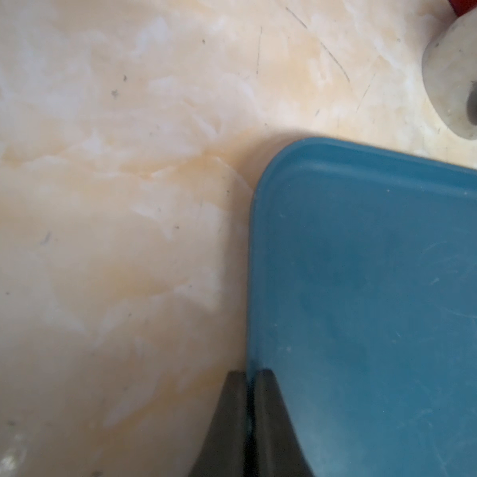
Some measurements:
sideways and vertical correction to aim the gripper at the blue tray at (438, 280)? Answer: 0.10 m to the right and 0.01 m up
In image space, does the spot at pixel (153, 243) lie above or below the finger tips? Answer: above
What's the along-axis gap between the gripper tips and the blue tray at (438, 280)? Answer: 0.05 m
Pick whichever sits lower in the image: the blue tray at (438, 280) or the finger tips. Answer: the finger tips
